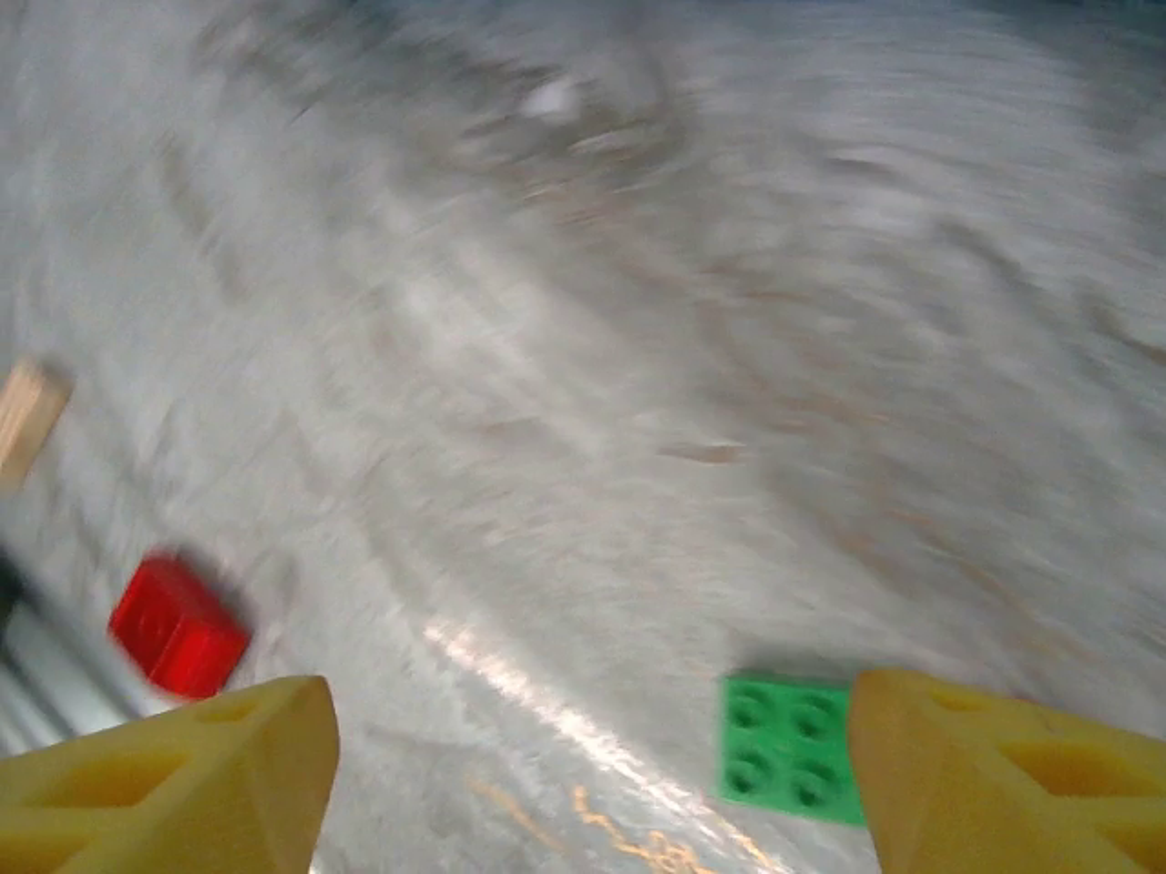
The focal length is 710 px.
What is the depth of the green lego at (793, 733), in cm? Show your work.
Actual span: about 3.2 cm
Edges: (792, 813), (794, 682)
Span in the image = sqrt((794 - 792)^2 + (813 - 682)^2) = 131 px
Depth = focal length * actual span / span in the image = 710 * 3.2 / 131 = 17.3 cm
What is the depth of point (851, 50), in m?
0.226
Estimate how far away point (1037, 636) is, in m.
0.180
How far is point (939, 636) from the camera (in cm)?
18.9
